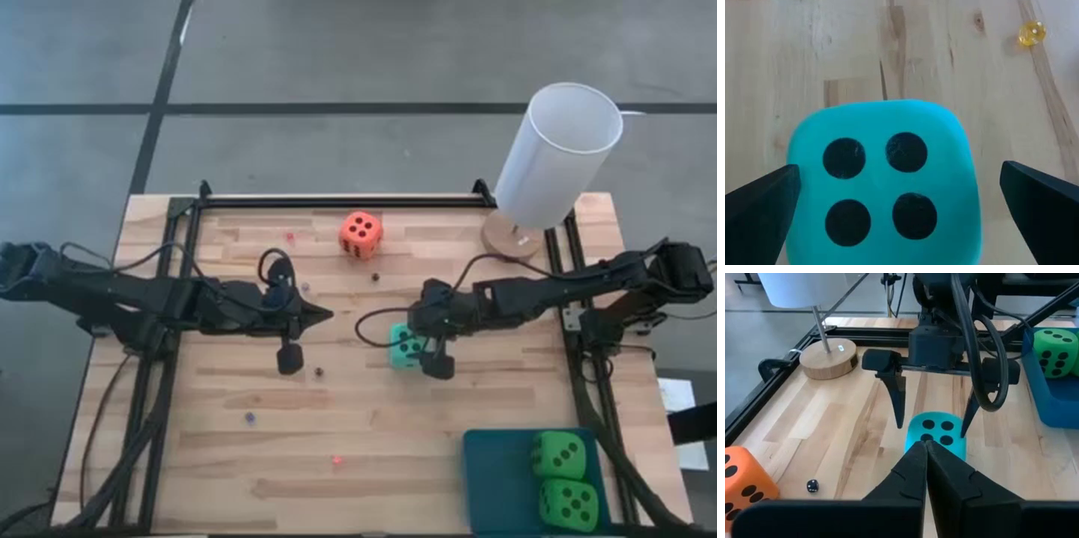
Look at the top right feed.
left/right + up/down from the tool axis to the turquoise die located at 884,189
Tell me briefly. Move 0.009m left and 0.004m down.
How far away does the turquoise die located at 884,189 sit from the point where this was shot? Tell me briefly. About 0.110m from the camera.
